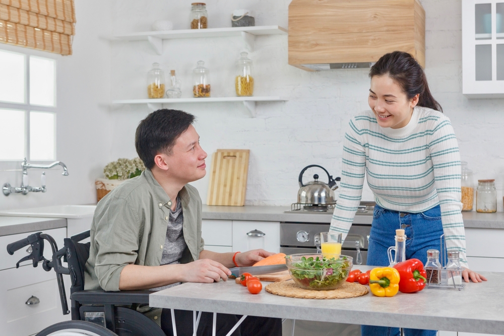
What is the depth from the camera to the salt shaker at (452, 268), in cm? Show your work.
Edges: (454, 250), (454, 284)
True span parallel to the image plane ≈ 9.9 cm
Apparent span = 284 - 250 = 34 px
Focal length ≈ 570 px
Depth = focal length * true span / apparent span = 570 * 9.9 / 34 = 166.0 cm
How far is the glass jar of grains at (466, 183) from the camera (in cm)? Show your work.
Edges: (466, 161), (466, 211)
True span parallel to the image plane ≈ 29.8 cm
Apparent span = 211 - 161 = 50 px
Depth = focal length * true span / apparent span = 570 * 29.8 / 50 = 339.7 cm
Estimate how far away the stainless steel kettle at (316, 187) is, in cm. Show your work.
Edges: (298, 180), (340, 180)
True span parallel to the image plane ≈ 25.2 cm
Apparent span = 340 - 298 = 42 px
Depth = focal length * true span / apparent span = 570 * 25.2 / 42 = 342.0 cm
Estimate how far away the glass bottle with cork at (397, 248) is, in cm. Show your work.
Edges: (396, 229), (395, 264)
True span parallel to the image plane ≈ 10.6 cm
Apparent span = sqrt((396 - 395)^2 + (264 - 229)^2) = 35 px
Depth = focal length * true span / apparent span = 570 * 10.6 / 35 = 172.6 cm
